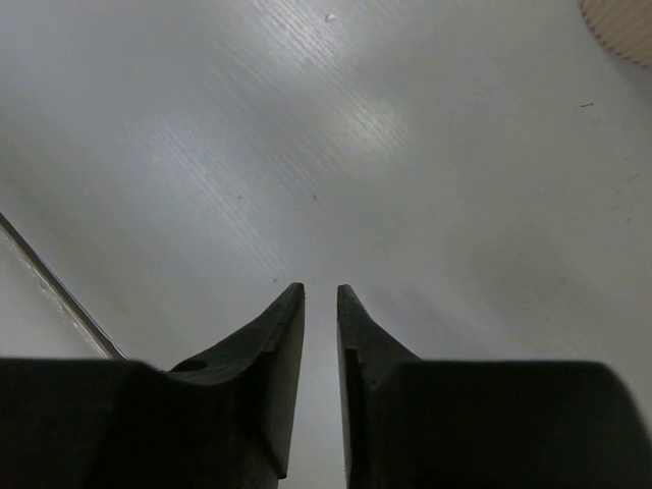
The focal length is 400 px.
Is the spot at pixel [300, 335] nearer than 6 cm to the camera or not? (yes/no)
no
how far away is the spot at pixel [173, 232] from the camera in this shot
~27.9 cm
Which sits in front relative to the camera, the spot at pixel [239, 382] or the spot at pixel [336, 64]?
the spot at pixel [239, 382]
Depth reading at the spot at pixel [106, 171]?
~28.4 cm
